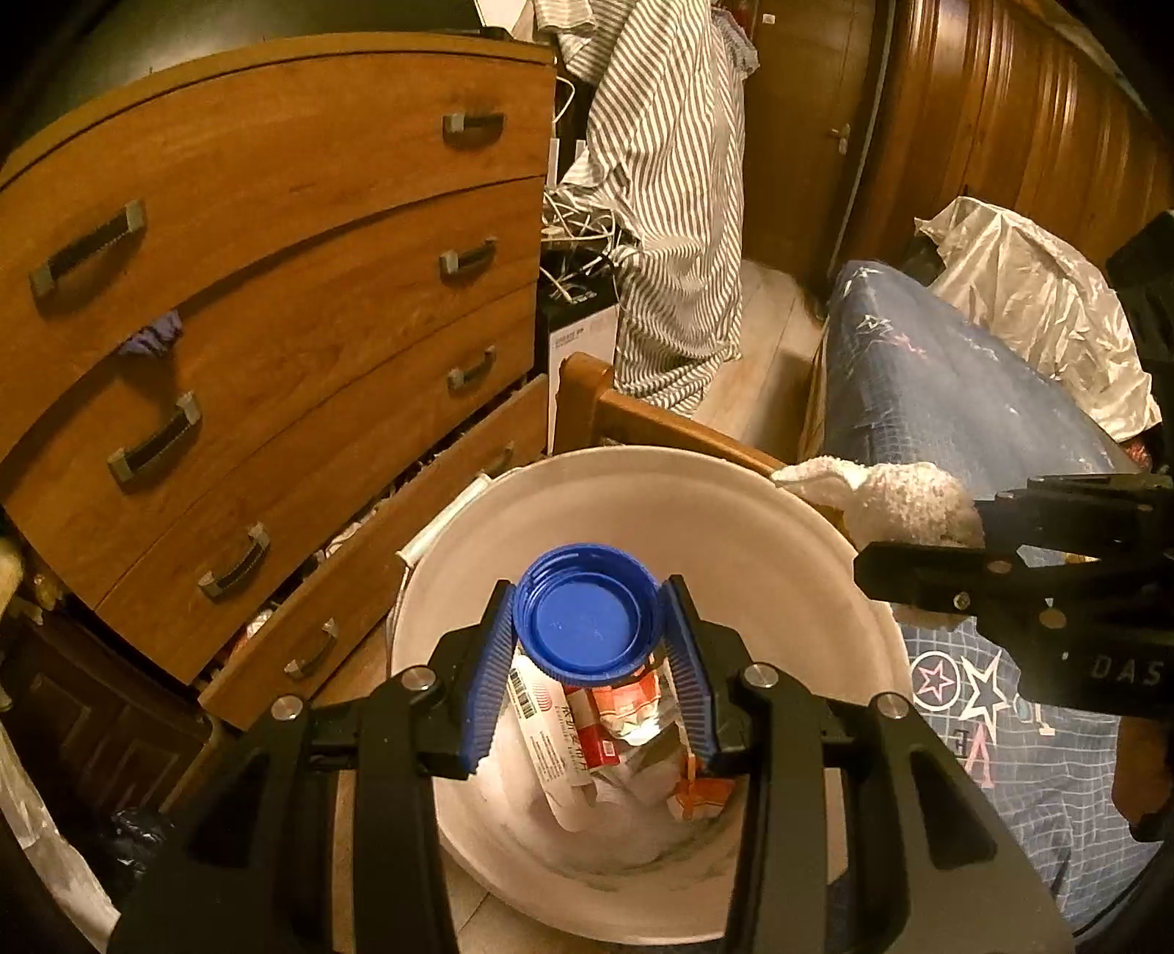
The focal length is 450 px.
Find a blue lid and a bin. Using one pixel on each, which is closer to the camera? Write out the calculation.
Blue lid: pixel (585, 610), depth ≈ 11.9 cm
Bin: pixel (734, 514), depth ≈ 25.7 cm
Depths: 11.9 < 25.7
Closer: blue lid
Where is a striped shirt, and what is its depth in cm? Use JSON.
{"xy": [661, 206], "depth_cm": 92.1}
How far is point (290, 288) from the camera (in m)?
0.313
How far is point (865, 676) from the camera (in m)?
0.188
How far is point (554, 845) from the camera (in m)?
0.215
